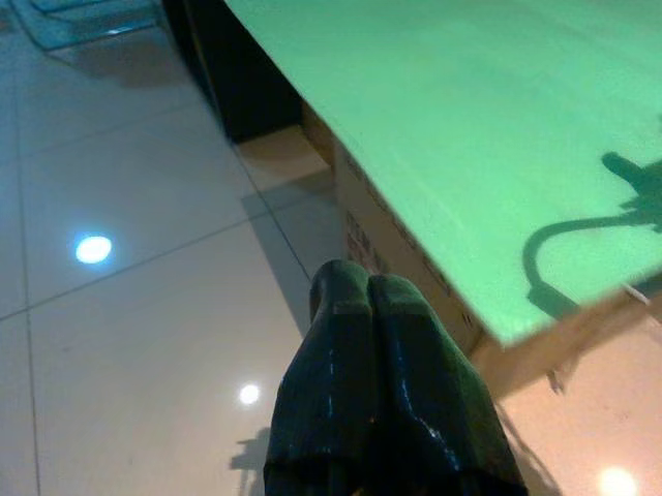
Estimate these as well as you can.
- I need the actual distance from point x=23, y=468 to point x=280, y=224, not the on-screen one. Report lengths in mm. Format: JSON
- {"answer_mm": 637}
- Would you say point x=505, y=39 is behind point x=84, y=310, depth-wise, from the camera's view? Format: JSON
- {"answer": false}
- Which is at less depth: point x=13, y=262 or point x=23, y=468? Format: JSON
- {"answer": "point x=23, y=468"}
